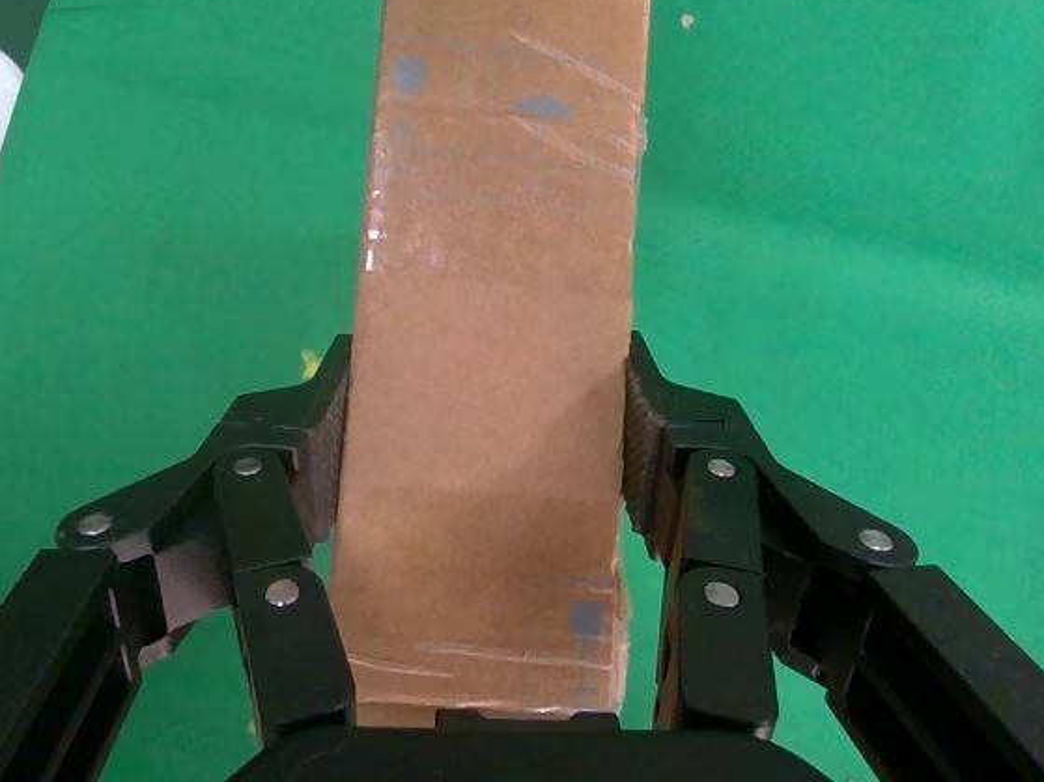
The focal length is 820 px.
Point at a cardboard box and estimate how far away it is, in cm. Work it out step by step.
Position in the image: (480, 596)
Edge pixels: (355, 326), (628, 335)
Apparent size = sqrt((628 - 355)^2 + (335 - 326)^2) = 273 px
True size ≈ 4.9 cm
Distance from the camera = focal length * true size / apparent size = 820 * 4.9 / 273 = 14.7 cm
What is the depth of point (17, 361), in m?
0.387
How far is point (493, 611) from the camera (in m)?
0.141
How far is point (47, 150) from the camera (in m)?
0.398
